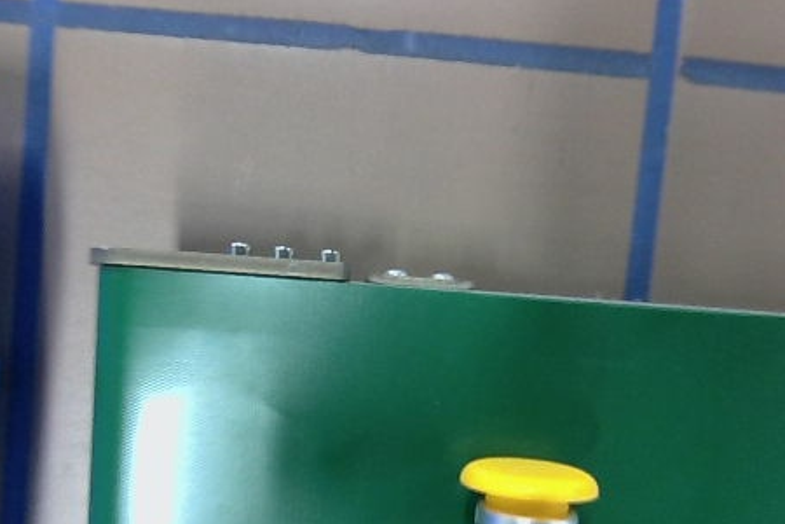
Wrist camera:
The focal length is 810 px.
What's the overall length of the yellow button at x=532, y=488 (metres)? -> around 0.042 metres
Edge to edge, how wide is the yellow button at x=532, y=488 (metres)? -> around 0.018 metres
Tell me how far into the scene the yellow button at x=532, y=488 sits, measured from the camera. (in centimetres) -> around 24.4 centimetres
